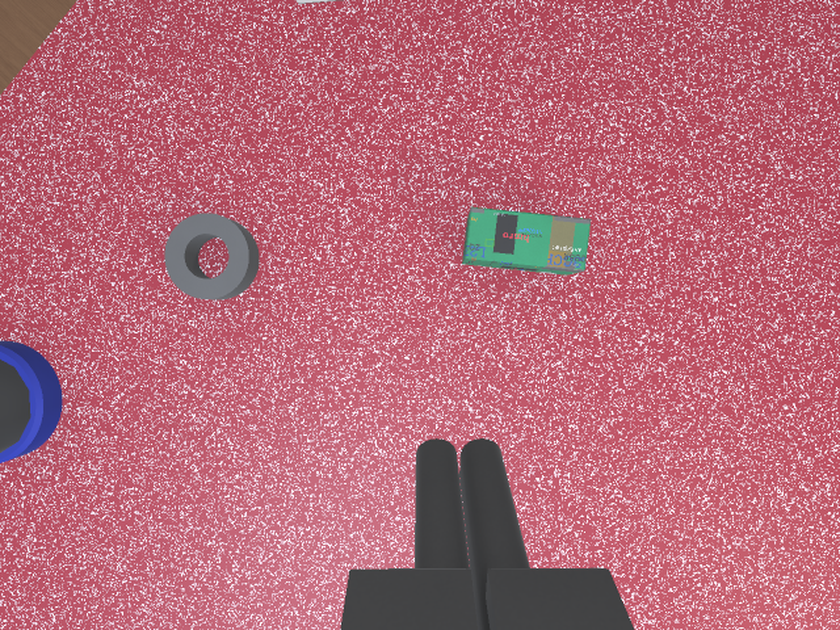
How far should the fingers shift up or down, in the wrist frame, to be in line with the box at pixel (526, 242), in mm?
You need 15 mm up.
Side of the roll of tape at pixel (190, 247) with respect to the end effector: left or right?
Left.
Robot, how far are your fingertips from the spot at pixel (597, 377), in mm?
Close to 243 mm.
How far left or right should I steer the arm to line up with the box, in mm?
My estimate is 58 mm to the right.
